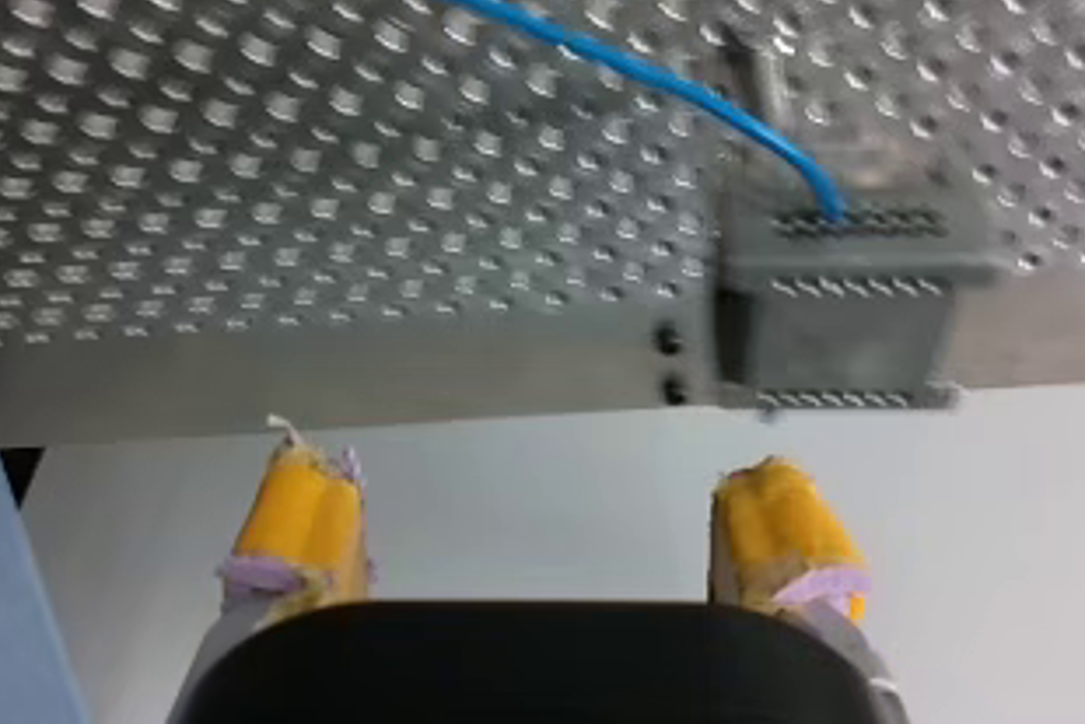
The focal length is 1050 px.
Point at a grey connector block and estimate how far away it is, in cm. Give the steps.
Pixel: (838, 295)
Endpoints: (719, 295), (957, 295)
Span in the image = 957 - 719 = 238 px
Real span ~ 3.9 cm
Depth = focal length * real span / span in the image = 1050 * 3.9 / 238 = 17.2 cm
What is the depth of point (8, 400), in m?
0.44
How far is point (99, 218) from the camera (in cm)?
35.8
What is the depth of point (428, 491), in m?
0.75
